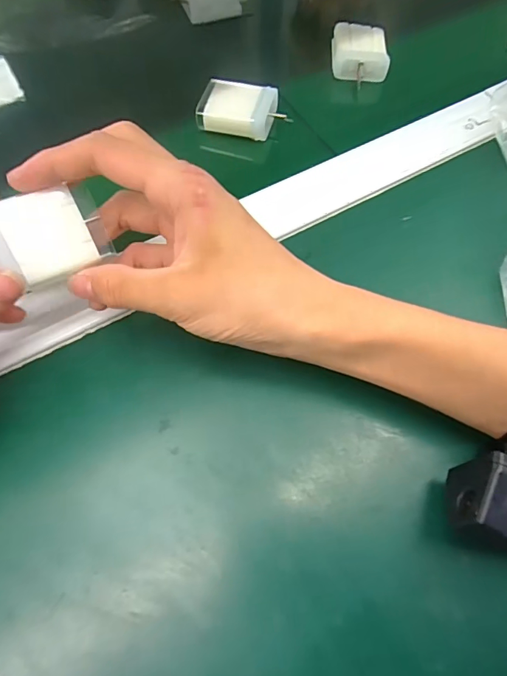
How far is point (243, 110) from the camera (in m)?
0.30
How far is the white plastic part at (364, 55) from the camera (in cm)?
34.2
